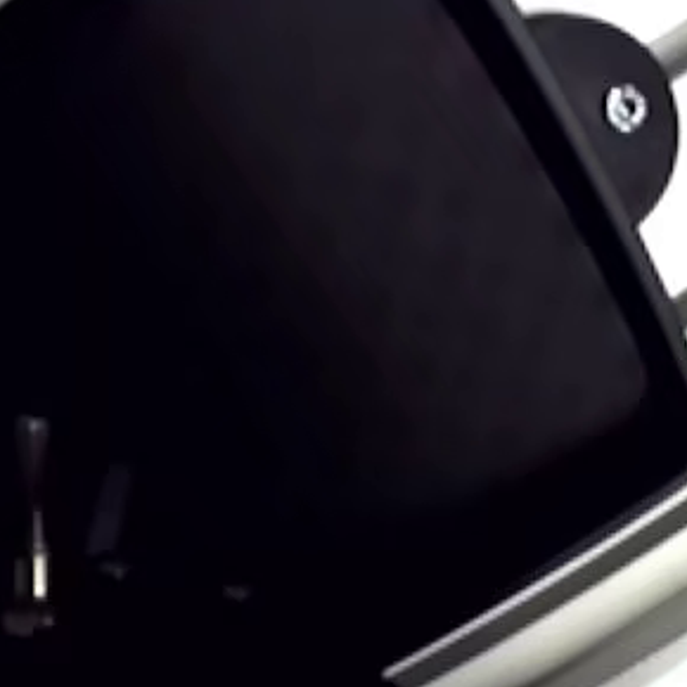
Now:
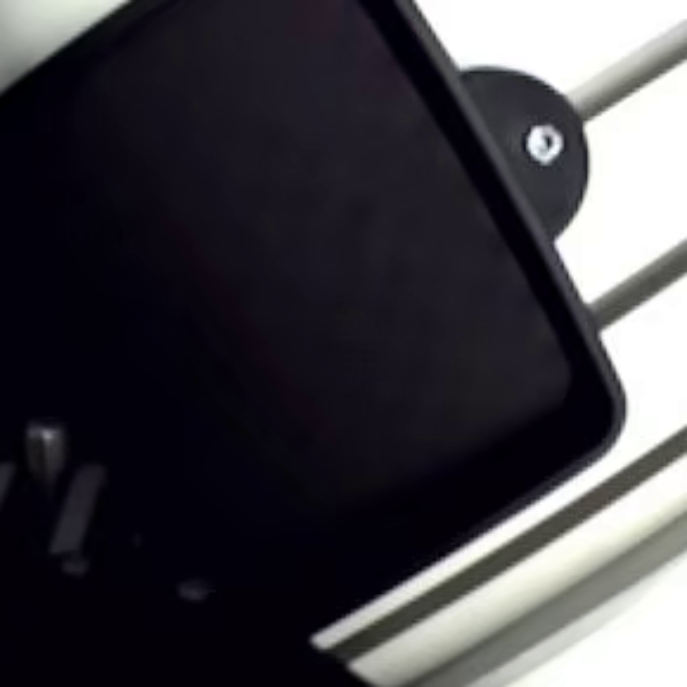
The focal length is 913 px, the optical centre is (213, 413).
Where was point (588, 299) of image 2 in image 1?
[673, 294]
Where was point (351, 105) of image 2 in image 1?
[389, 58]
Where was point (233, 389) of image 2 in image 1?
[247, 410]
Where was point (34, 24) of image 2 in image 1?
out of view
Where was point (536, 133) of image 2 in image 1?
[616, 96]
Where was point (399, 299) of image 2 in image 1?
[449, 298]
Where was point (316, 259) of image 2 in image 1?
[347, 250]
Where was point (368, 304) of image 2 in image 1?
[412, 305]
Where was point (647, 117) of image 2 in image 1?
out of view
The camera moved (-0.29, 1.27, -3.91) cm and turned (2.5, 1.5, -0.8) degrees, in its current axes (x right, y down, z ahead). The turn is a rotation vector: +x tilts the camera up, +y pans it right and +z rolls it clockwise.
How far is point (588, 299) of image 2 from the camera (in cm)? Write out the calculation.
Same point in image 1: (673, 294)
Lens distortion: too large to triangulate
Depth by eye ≈ 21.4 cm
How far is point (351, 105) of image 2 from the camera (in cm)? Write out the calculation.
Same point in image 1: (389, 58)
Lens distortion: too large to triangulate
Depth by eye ≈ 19.0 cm
